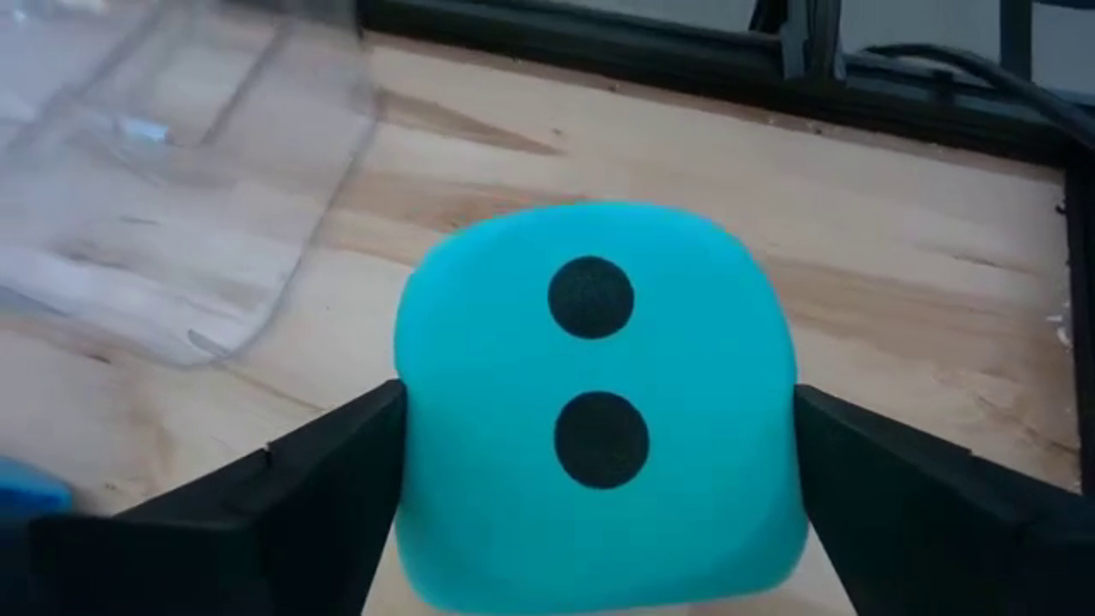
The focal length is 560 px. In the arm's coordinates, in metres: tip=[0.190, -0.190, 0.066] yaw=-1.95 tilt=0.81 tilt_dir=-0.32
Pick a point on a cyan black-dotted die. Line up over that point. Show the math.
Cyan black-dotted die: pixel (599, 402)
Spot straight below the gripper: (601, 406)
Gap right in the picture ≈ -0.001 m
Gap up in the picture ≈ -0.001 m
Picture right, in the arm's axes = (cos(yaw), sin(yaw)) = (cos(-1.95), sin(-1.95)) = (-0.370, -0.929)
Picture up, in the arm's axes = (-sin(yaw), cos(yaw)) = (0.929, -0.370)
Move = gap right * picture right + gap up * picture up = -0.001 * (-0.370, -0.929) + (-0.001) * (0.929, -0.370) = (-0.001, 0.001) m
New position = tip + move = (0.190, -0.190) + (-0.001, 0.001) = (0.189, -0.189) m
Length of the move = sqrt((-0.001)^2 + 0.001^2) = 0.001 m
Lined up to begin with (within 0.02 m)? 0.001 < 0.02, so yes
